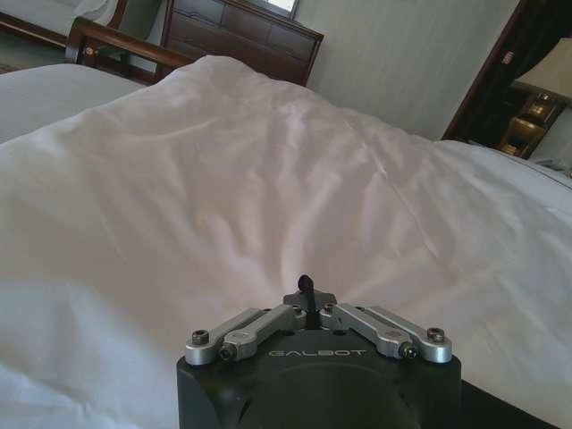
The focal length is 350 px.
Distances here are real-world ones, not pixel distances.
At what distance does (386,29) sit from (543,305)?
10.728 ft

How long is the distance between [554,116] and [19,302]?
299.9 centimetres

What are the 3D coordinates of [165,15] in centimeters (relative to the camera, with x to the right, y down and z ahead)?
(-89.6, -149.8, 256.9)

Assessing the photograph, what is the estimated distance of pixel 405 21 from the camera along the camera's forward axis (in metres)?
3.092

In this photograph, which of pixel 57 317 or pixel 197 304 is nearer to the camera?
pixel 57 317

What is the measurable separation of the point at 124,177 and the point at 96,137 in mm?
75

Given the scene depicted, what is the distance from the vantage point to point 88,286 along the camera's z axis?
195 millimetres

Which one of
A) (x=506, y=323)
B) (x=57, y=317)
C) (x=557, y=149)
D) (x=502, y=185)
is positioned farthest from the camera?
(x=557, y=149)

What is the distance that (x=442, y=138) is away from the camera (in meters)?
3.548

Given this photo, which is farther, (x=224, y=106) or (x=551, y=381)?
(x=224, y=106)

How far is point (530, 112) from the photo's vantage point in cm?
223.7

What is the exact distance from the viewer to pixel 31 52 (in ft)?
8.652

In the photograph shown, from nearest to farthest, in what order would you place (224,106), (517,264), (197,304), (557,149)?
(197,304)
(517,264)
(224,106)
(557,149)

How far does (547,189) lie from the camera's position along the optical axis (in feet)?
3.582

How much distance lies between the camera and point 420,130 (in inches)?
140.16

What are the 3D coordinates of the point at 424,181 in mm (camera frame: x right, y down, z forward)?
(302, -83, 780)

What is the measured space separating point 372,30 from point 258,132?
3.022 metres

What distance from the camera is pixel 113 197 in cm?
27.4

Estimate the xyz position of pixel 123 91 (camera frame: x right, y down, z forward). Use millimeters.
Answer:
(-549, -428, 1173)

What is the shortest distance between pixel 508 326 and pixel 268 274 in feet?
0.835

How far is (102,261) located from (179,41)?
286.4cm

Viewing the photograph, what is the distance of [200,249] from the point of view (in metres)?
0.294

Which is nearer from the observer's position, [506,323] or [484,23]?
[506,323]
